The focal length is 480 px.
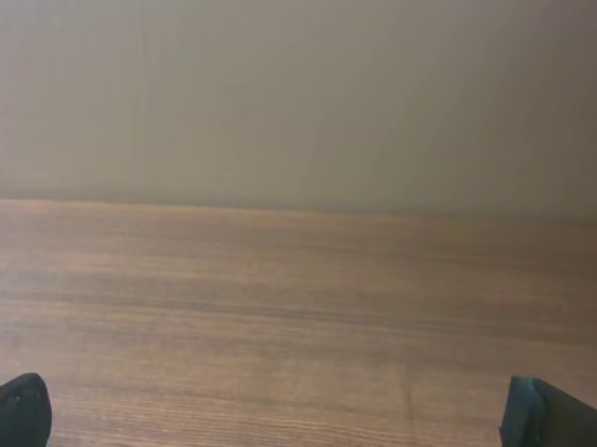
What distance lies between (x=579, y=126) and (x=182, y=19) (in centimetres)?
48.5

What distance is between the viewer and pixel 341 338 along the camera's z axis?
1.312ft

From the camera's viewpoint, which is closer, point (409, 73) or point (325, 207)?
point (409, 73)

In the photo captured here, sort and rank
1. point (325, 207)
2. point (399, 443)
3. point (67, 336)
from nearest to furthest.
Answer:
point (399, 443), point (67, 336), point (325, 207)

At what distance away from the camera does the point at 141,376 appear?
1.156ft

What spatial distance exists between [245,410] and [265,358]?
0.054 m

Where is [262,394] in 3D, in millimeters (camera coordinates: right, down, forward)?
(-25, 122, 341)

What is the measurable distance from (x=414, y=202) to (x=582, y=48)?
0.254m

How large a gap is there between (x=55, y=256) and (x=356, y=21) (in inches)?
16.57

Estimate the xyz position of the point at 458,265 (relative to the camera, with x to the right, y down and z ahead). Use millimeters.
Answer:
(169, 45, 513)

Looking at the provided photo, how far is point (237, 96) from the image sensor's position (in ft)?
1.921

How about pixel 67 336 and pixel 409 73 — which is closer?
pixel 67 336

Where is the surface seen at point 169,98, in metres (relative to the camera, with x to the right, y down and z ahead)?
(-0.160, -0.155, 0.589)

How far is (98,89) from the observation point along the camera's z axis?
0.589 metres

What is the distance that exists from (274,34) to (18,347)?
16.23 inches

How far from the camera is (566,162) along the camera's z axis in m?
0.600

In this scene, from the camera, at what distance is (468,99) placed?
574 mm

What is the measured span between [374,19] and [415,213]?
24.4 centimetres

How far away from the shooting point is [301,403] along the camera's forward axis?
335 millimetres

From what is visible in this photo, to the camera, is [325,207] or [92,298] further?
[325,207]

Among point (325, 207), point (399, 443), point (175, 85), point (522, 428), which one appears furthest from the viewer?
point (325, 207)

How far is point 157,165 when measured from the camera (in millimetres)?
629

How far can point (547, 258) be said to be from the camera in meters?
0.531
